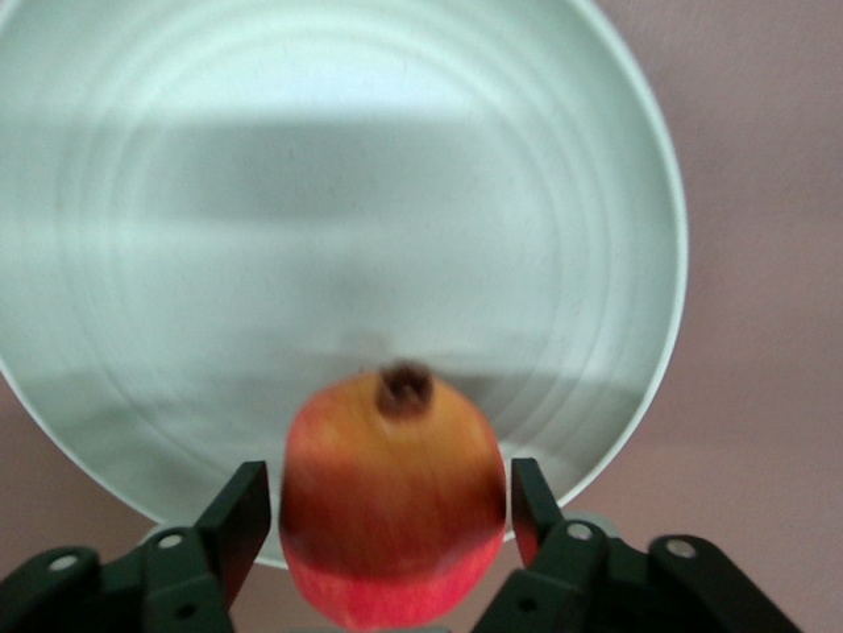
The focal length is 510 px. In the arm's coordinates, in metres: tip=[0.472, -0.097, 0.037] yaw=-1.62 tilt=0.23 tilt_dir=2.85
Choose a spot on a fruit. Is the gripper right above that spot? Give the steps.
Fruit: pixel (393, 484)
Where the gripper would land: (391, 504)
Gap right in the image ~ 0.003 m
Gap up in the image ~ 0.024 m
Image right, in the arm's axes = (cos(yaw), sin(yaw)) = (cos(-1.62), sin(-1.62)) = (-0.049, -0.999)
Image up, in the arm's axes = (-sin(yaw), cos(yaw)) = (0.999, -0.049)
Move = gap right * image right + gap up * image up = 0.003 * (-0.049, -0.999) + 0.024 * (0.999, -0.049) = (0.024, -0.004) m
Target = tip + move = (0.472, -0.097) + (0.024, -0.004) = (0.496, -0.101) m
Length of the move = sqrt(0.024**2 + (-0.004)**2) = 0.024 m
Lined up (within 0.02 m)? 0.024 >= 0.02, so no
